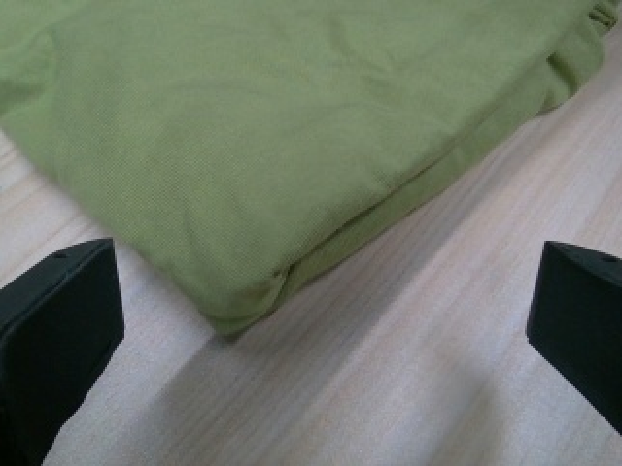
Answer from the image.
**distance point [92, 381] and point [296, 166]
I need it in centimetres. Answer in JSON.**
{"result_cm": 6.4}

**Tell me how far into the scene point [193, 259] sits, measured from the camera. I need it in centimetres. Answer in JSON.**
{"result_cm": 9.5}

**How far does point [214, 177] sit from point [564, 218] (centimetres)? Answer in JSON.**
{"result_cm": 10.7}

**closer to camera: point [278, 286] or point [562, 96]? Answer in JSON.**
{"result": "point [278, 286]"}

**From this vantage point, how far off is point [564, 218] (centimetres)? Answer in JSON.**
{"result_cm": 13.4}

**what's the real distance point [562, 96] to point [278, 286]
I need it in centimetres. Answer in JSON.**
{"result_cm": 12.4}

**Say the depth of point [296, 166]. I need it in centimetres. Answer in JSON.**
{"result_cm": 10.3}

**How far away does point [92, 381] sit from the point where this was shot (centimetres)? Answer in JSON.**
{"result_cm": 7.6}

